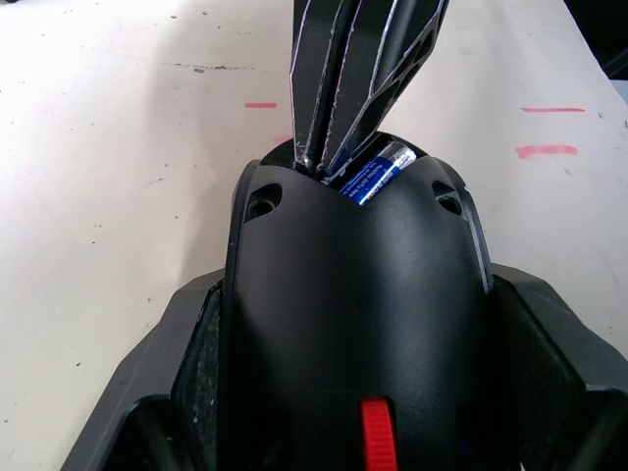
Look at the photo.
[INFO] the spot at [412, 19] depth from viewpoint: 7.7 cm
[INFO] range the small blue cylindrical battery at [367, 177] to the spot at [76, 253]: 8.5 cm
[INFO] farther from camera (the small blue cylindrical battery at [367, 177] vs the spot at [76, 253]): the spot at [76, 253]
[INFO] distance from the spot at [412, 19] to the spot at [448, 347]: 6.5 cm
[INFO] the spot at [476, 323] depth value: 7.6 cm
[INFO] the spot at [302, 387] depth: 6.9 cm
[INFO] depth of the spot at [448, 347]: 7.2 cm
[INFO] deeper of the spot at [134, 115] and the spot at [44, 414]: the spot at [134, 115]
